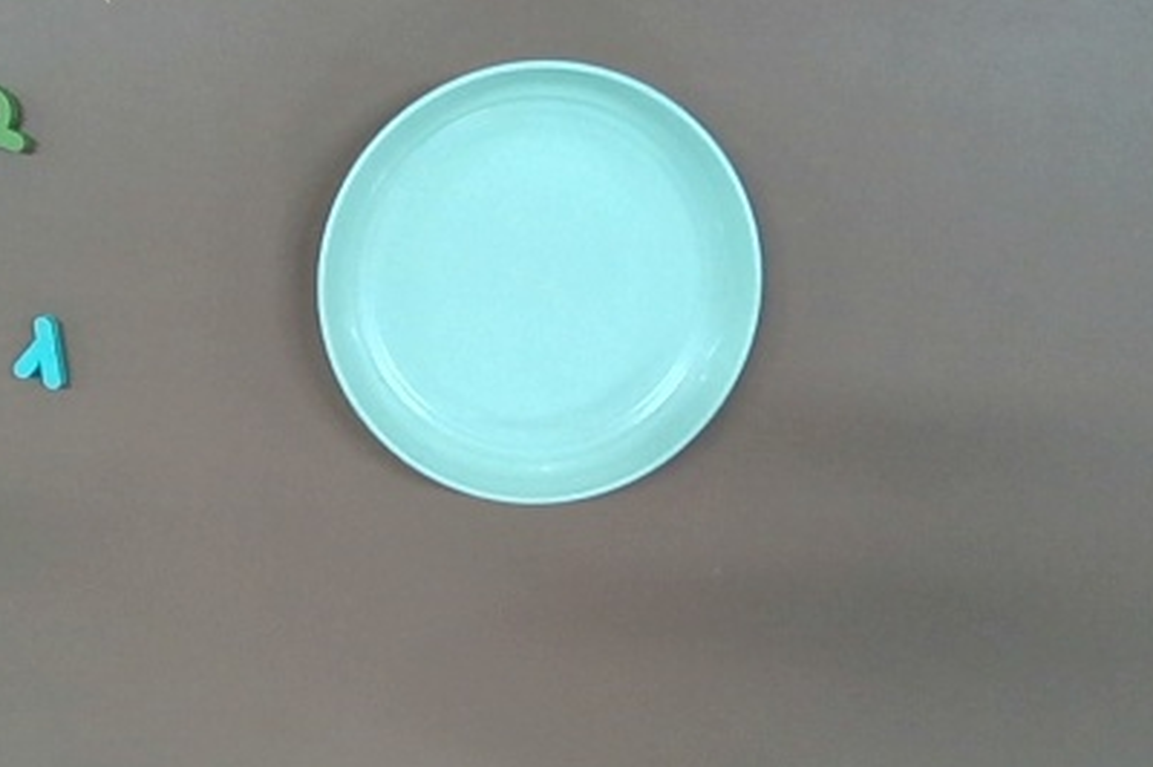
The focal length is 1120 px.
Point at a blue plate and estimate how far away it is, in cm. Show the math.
Position in the image: (543, 263)
Edge pixels: (318, 282), (759, 282)
Size in pixels = 759 - 318 = 441 px
Physical size ~ 19.7 cm
Distance from the camera = focal length * physical size / size in pixels = 1120 * 19.7 / 441 = 50.0 cm
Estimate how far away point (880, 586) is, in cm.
56.7
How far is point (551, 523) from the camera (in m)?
0.560
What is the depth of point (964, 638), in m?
0.575
